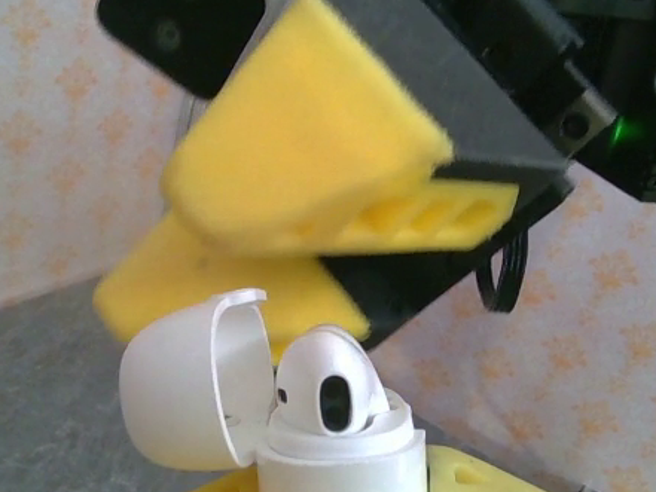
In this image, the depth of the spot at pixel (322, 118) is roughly 85 millimeters.
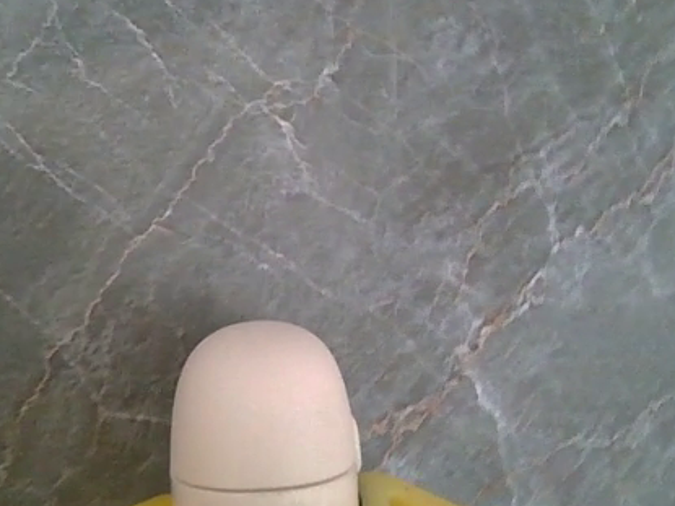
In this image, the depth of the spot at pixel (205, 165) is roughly 101 millimeters.
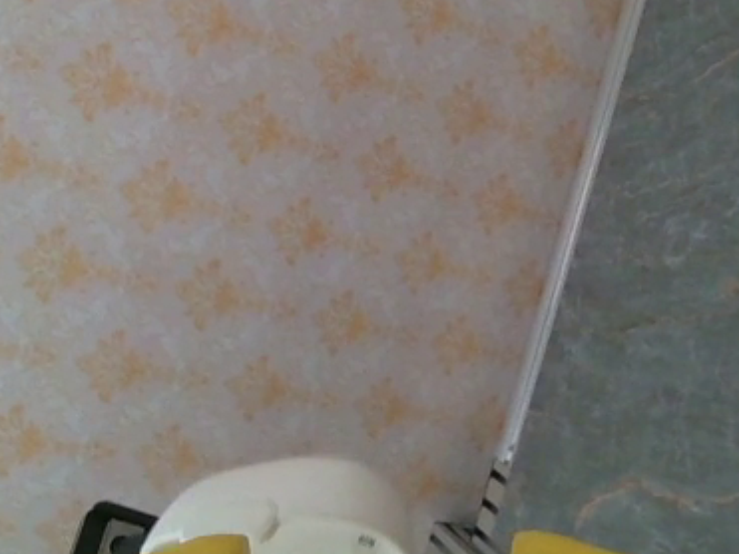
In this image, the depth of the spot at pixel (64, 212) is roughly 592 millimeters.
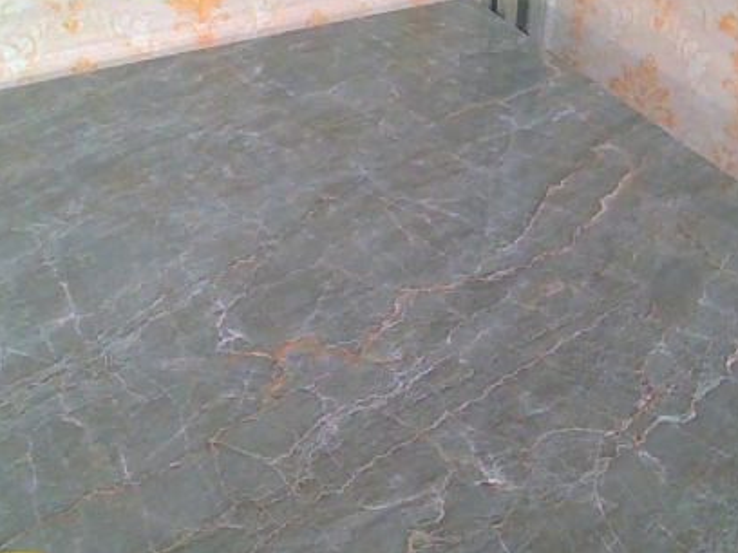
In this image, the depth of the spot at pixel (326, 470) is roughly 201 millimeters.
